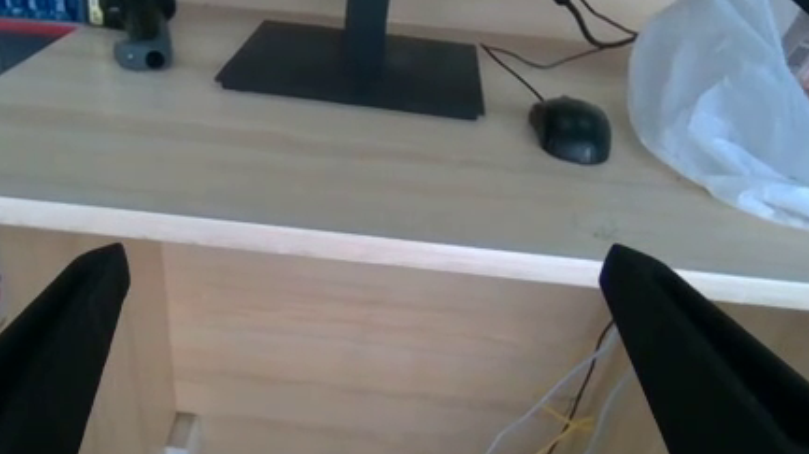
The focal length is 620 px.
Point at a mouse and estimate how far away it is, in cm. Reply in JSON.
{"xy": [572, 124], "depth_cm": 45.5}
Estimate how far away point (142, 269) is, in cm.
85.1
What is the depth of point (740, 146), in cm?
42.3
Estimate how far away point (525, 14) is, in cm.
71.3
